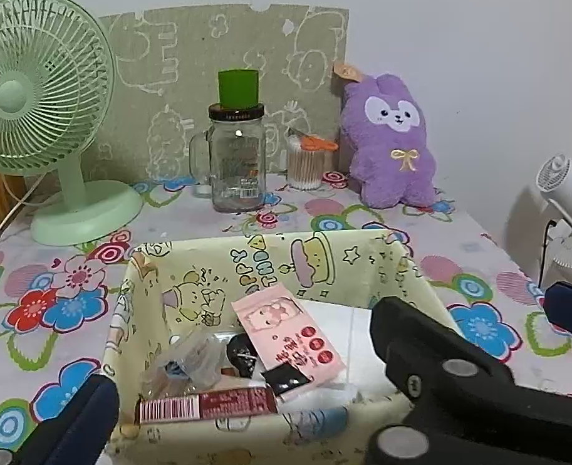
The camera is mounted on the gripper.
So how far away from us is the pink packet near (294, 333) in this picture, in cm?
22.2 cm
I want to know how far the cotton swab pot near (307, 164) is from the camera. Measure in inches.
22.5 in
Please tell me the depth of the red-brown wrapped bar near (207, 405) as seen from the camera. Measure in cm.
16.9 cm
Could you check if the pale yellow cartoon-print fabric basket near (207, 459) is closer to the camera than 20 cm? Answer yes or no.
yes
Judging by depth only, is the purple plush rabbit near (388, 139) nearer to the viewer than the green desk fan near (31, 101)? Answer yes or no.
no
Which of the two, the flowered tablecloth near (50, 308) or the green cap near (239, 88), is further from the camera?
the green cap
